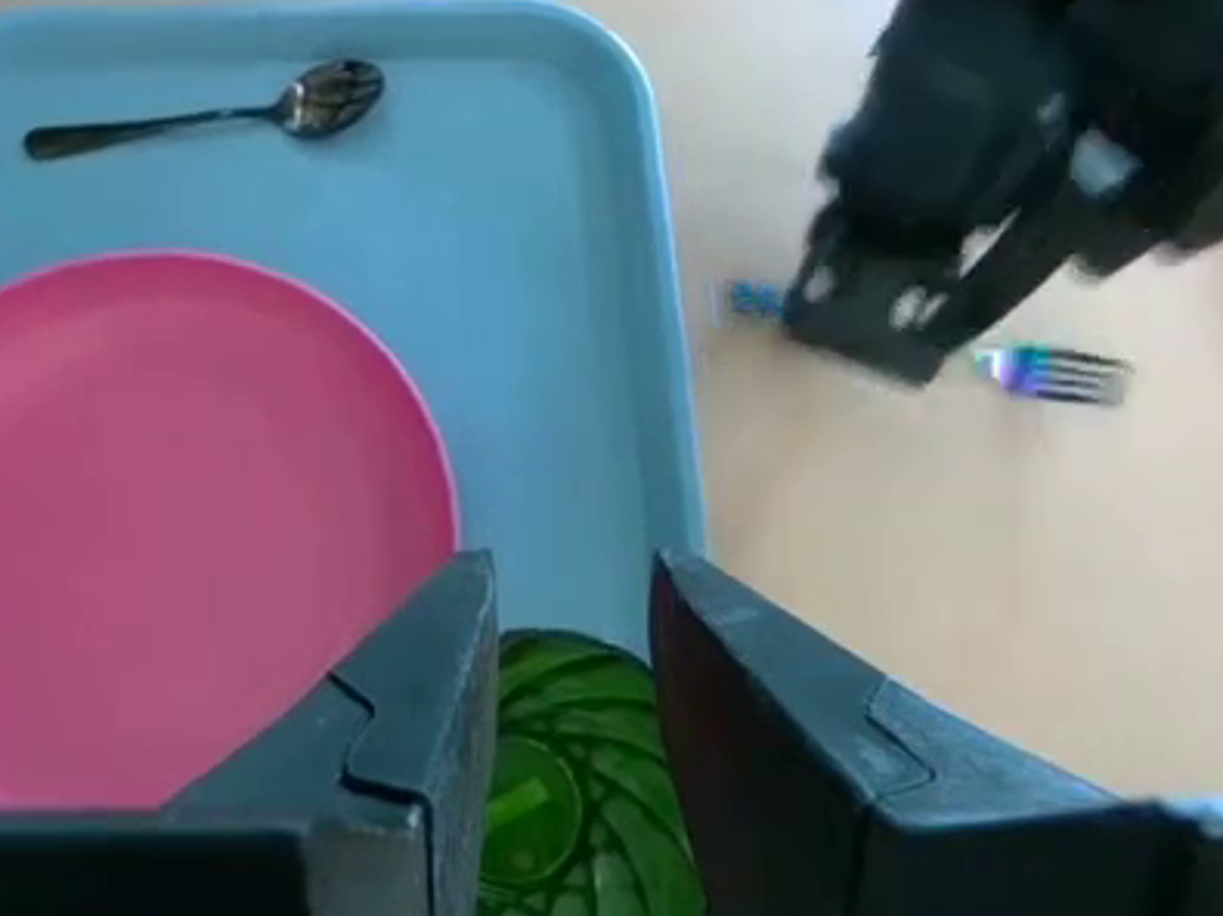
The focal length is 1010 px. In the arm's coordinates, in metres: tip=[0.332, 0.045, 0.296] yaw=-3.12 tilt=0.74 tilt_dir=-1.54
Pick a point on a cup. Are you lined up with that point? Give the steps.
Cup: at (580, 793)
Where the gripper would land if it went straight down: (534, 772)
Error right in the image ≈ 0.017 m
Error up in the image ≈ -0.007 m
Image right, in the arm's axes = (cos(yaw), sin(yaw)) = (cos(-3.12), sin(-3.12)) = (-1.000, -0.022)
Image up, in the arm's axes = (-sin(yaw), cos(yaw)) = (0.022, -1.000)
Move = error right × image right + error up × image up = 0.017 × (-1.000, -0.022) + (-0.007) × (0.022, -1.000) = (-0.017, 0.007) m
Target = tip + move = (0.332, 0.045) + (-0.017, 0.007) = (0.315, 0.052) m
Distance to move = √((-0.017)² + 0.007²) = 0.018 m
Lined up (within 0.02 m)? 0.018 < 0.02, so yes
